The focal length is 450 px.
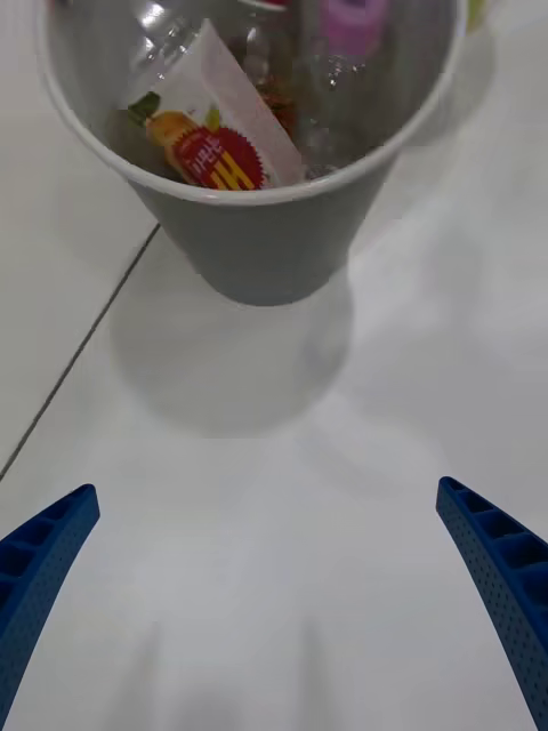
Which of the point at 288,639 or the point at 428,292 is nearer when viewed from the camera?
the point at 288,639

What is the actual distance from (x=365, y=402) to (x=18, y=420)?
1.029 feet

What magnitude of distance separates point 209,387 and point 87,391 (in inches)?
4.43

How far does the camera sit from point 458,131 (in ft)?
1.446

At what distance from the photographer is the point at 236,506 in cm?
38.2

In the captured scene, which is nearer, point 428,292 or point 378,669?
point 378,669

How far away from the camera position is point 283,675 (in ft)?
1.167

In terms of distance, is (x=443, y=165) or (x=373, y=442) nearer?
(x=373, y=442)

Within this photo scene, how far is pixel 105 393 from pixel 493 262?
14.85 inches

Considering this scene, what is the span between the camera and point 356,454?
1.267 feet

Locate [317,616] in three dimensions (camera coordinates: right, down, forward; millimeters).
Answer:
(37, 202, 363)

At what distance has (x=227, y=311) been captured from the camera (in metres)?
0.413

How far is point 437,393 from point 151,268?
286 mm

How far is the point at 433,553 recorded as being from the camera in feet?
1.212

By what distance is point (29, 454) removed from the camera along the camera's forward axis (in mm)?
402

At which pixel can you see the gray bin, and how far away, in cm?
(268,246), 25.7 cm

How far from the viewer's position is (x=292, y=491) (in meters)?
0.382

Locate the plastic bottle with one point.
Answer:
(210, 150)

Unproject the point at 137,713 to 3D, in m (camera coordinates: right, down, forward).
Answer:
(-0.108, 0.276, 0.356)
